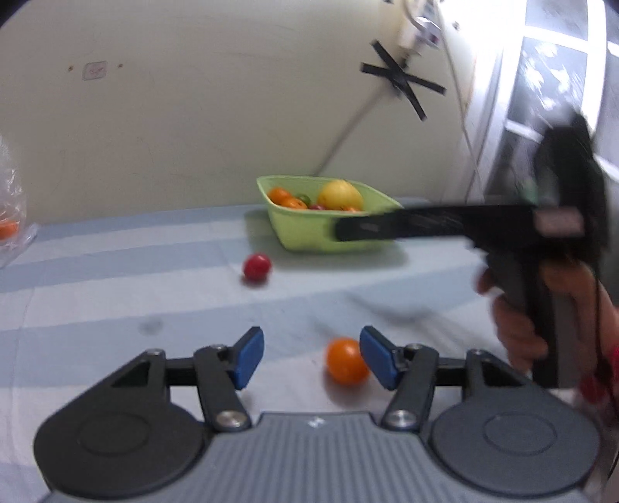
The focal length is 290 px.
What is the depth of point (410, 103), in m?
0.510
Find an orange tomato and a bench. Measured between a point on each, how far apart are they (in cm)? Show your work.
Orange tomato: at (347, 366), depth: about 17.5 cm
Bench: at (116, 301), depth: about 20.9 cm
Gap in the image plane: about 19.8 cm
Depth gap = 20.9 - 17.5 = 3.4 cm
Distance = sqrt(gap in the image plane^2 + depth gap^2) = sqrt(19.8^2 + 3.4^2) = 20.1 cm
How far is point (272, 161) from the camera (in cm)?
45.4
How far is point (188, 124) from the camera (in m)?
0.354
